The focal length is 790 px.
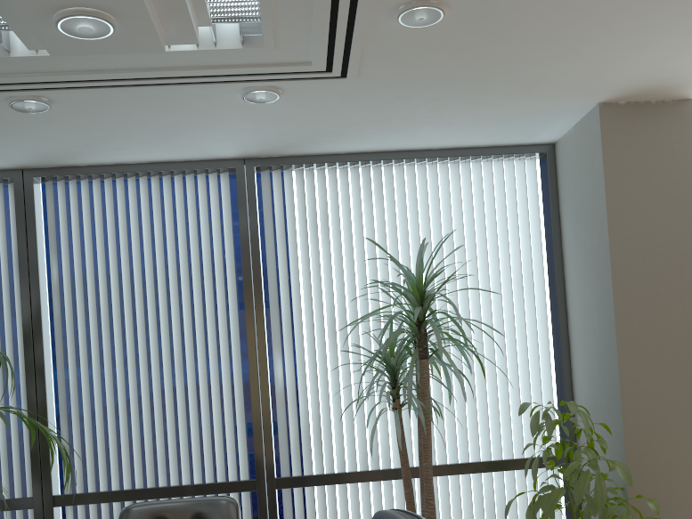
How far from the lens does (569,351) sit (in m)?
5.60

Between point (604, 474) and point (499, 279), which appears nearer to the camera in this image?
point (604, 474)

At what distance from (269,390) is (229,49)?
2492 mm

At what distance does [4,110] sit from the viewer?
4.47 metres

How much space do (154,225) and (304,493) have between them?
2195 millimetres

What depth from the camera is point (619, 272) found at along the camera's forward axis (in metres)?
4.83

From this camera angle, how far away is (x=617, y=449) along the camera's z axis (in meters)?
4.78

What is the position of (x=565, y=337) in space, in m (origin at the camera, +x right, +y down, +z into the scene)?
(1.58, 0.56, 5.61)

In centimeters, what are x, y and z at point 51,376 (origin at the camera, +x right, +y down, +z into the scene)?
(-207, 82, 550)

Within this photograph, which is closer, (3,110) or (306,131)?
(3,110)

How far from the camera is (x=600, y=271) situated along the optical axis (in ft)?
16.4

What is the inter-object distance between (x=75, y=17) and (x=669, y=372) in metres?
3.79

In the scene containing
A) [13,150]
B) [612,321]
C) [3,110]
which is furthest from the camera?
[13,150]

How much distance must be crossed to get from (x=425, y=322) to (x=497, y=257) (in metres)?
1.32

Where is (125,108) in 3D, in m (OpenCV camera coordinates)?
(-1.23, -0.83, 4.54)

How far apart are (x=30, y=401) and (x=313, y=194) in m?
2.43

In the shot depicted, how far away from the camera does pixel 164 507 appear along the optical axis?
162 inches

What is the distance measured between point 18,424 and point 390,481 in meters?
2.66

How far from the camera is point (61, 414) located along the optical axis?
17.9ft

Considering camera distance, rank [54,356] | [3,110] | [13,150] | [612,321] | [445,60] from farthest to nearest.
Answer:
[54,356]
[13,150]
[612,321]
[3,110]
[445,60]

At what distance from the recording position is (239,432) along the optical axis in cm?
550

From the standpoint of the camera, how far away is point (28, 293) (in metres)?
5.45
